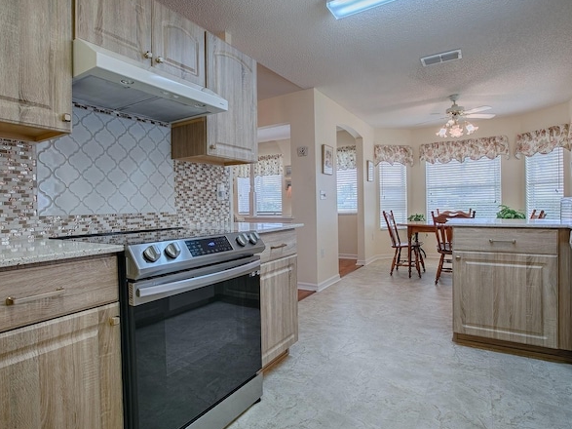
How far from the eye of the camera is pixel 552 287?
2.30 meters

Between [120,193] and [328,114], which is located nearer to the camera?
[120,193]

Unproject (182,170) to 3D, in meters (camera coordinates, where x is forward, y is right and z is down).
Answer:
(2.36, -0.72, -0.31)

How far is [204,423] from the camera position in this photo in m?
1.53

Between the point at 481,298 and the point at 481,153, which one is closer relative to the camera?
the point at 481,298

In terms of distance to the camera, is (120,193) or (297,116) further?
(297,116)

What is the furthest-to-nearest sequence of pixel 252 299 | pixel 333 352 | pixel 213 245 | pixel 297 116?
pixel 297 116
pixel 333 352
pixel 252 299
pixel 213 245

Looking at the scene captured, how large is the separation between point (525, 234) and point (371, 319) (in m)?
1.42

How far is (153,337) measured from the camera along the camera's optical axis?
1.31 meters

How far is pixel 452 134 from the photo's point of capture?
15.2ft

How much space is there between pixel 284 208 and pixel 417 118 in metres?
2.95

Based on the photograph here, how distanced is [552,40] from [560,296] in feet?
7.39

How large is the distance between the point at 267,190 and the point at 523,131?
4.60m

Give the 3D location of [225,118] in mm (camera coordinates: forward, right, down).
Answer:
(2209, -396, -628)

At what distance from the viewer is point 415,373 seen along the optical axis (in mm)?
2160

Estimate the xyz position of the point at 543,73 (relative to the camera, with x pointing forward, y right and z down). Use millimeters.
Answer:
(3790, 2803, -1539)

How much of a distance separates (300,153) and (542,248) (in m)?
2.65

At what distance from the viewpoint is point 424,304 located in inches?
142

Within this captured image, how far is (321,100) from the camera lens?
4.36 metres

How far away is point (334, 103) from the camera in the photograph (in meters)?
4.77

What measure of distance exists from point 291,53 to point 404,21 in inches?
40.2

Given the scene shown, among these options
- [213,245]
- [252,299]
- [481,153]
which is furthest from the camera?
[481,153]

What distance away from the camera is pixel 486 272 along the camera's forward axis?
8.11 feet
